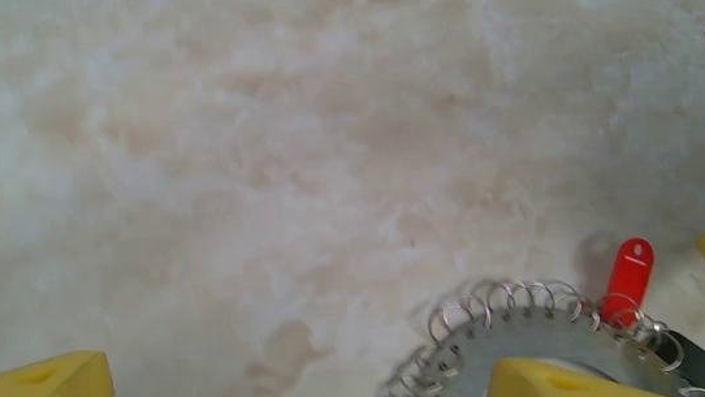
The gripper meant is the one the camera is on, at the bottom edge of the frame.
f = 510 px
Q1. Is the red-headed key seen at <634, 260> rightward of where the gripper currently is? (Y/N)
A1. Y

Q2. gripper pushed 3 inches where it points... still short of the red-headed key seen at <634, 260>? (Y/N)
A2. Y

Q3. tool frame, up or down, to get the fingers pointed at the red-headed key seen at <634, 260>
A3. down

